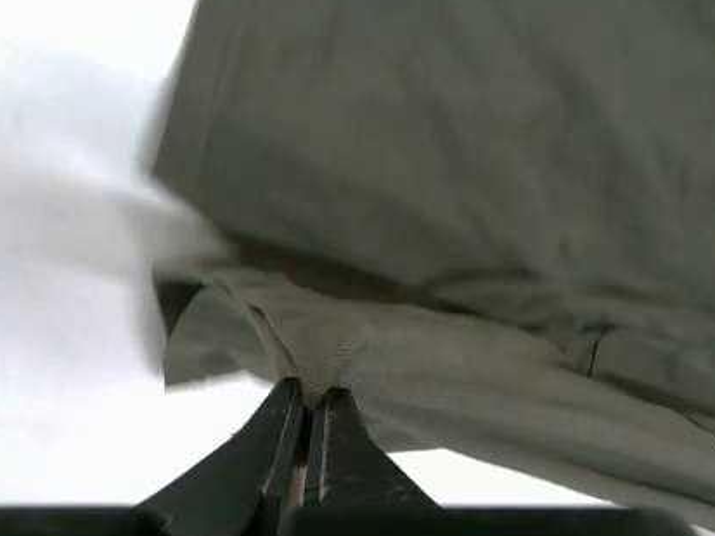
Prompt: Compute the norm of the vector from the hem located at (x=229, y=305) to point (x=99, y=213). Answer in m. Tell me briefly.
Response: I get 0.066m.

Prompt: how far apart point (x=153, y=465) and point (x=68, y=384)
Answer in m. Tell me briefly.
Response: It's about 0.069m.

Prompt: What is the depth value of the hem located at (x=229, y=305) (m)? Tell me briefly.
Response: Roughly 0.295m from the viewpoint.

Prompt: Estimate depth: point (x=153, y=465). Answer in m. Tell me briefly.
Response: Maybe 0.350m.

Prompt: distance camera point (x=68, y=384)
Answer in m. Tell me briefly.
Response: It's about 0.311m away.

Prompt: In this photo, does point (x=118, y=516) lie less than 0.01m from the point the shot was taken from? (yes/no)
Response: No.

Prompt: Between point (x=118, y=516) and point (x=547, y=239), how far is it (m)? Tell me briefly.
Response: roughly 0.344m

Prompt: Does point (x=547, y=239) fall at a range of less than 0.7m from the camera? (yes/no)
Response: Yes.

